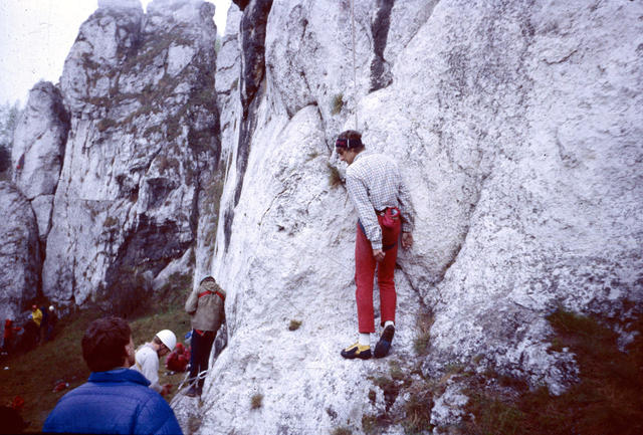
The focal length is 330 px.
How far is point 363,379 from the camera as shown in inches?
157

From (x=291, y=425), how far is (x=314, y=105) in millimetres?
6111

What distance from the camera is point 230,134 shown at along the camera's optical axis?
88.5 ft

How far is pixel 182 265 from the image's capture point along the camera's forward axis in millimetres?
24594

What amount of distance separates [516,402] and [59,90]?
44.5 m

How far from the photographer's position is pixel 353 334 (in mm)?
4844

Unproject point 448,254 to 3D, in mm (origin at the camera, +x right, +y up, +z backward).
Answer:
(1832, -536, -4691)

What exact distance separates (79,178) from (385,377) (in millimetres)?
35101

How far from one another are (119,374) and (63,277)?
3280 centimetres

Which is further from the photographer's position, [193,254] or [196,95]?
[196,95]

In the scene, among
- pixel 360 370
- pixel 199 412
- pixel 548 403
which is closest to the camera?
pixel 548 403

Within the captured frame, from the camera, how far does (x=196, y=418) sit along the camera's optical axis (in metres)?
5.00

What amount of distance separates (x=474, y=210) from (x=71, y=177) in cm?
3638

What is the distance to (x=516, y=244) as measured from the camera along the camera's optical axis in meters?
3.90

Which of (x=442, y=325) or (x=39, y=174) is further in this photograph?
(x=39, y=174)

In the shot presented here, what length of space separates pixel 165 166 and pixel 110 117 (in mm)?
9657

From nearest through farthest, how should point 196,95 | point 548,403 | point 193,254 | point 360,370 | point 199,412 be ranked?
point 548,403, point 360,370, point 199,412, point 193,254, point 196,95

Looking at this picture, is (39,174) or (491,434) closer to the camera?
(491,434)

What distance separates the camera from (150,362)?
18.9 ft

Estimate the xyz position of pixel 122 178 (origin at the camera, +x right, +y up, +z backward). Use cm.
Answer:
(-1705, 335, -2783)

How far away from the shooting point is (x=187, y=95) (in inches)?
1187

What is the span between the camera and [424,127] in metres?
5.07

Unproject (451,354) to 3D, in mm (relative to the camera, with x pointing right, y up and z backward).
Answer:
(1482, -1557, -3709)
